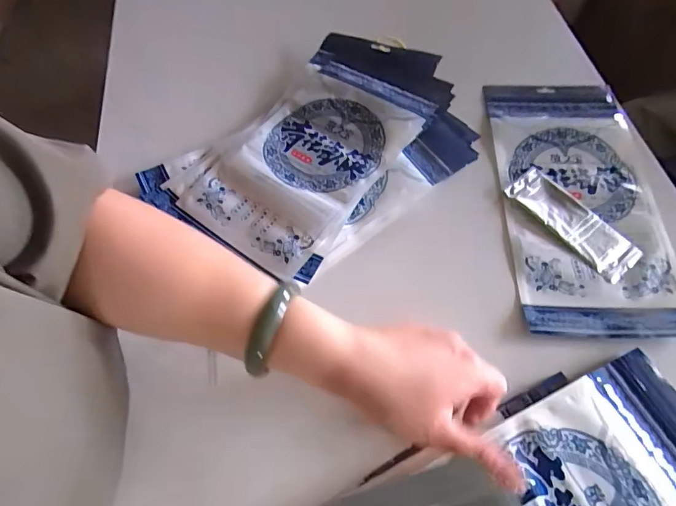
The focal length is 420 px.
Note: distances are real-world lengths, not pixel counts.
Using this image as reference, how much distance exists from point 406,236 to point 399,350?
6.24 inches

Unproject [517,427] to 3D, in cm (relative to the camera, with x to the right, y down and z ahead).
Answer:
(13.2, 12.8, 30.6)

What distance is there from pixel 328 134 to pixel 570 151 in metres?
0.262

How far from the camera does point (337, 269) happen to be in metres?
0.392

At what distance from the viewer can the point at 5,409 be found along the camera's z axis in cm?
20.4

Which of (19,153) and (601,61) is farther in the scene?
(601,61)

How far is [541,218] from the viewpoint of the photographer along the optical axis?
1.344 feet

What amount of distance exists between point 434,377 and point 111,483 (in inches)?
8.97

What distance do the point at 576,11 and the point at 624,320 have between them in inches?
40.75

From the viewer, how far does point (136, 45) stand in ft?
3.051

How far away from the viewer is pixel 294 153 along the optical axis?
1.430 feet

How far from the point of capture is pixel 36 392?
0.730ft

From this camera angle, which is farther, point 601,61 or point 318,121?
point 601,61

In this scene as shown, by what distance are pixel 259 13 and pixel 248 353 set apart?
742 millimetres

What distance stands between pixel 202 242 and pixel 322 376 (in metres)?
0.127

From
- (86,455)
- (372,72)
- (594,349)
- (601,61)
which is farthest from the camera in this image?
(601,61)

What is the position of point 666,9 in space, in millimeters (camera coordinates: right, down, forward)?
(768, -570, 976)

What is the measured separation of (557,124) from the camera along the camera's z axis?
1.535ft

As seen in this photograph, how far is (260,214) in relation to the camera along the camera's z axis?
15.78 inches

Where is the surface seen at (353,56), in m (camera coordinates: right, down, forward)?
(0.019, -0.233, 0.496)

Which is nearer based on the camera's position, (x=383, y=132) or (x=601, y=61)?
(x=383, y=132)

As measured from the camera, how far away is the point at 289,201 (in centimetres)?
40.1

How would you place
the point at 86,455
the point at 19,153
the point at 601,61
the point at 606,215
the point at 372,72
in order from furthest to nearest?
the point at 601,61 → the point at 372,72 → the point at 606,215 → the point at 86,455 → the point at 19,153
